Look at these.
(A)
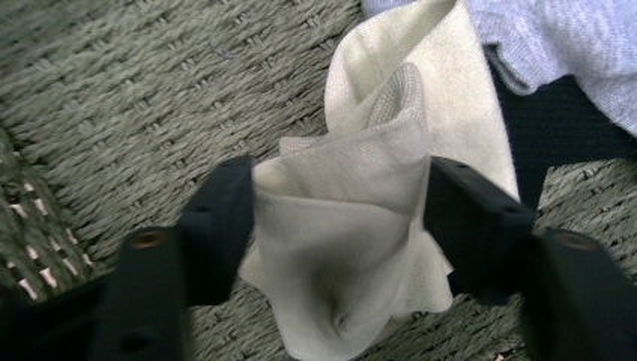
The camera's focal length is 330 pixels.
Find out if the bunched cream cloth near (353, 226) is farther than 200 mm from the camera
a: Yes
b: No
b
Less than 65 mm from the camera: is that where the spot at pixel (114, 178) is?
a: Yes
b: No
b
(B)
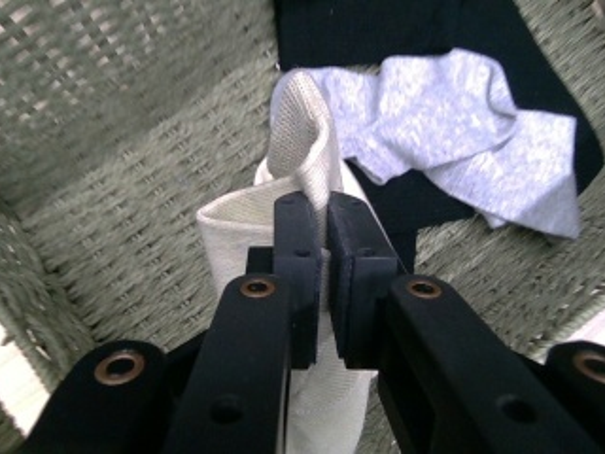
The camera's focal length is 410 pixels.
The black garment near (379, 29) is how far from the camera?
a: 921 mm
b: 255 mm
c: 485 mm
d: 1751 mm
b
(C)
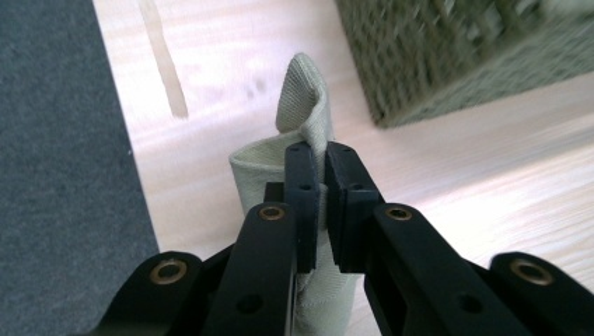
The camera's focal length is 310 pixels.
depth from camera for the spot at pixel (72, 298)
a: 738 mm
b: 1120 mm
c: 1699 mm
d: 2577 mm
a
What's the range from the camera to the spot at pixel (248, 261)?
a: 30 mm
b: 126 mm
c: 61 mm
c
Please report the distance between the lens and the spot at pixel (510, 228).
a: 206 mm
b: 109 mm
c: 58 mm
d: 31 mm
a
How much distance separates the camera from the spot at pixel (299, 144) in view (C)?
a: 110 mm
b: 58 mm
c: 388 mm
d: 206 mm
a
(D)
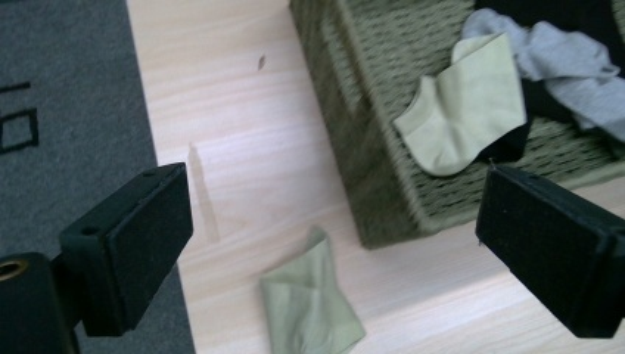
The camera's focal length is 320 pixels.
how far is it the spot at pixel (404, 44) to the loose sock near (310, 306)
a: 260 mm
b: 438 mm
a
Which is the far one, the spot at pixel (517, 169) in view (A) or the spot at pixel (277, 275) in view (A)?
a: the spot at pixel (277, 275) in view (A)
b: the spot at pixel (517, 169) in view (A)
b
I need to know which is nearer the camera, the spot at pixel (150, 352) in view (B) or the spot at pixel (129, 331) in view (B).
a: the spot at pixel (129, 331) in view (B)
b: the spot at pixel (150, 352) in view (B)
b
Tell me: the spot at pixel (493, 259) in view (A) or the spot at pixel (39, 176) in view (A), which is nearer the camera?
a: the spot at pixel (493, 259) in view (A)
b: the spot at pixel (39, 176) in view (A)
a
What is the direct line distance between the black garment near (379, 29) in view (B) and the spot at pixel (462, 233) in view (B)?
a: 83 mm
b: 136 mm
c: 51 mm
b
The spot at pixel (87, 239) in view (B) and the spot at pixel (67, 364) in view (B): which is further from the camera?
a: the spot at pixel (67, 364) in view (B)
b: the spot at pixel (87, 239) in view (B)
b
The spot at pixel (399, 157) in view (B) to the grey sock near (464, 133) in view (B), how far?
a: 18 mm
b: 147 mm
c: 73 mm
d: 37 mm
d
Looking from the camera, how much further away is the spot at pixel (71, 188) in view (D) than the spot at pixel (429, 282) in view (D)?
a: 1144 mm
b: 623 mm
b
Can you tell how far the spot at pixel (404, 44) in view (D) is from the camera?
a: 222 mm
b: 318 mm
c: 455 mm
b
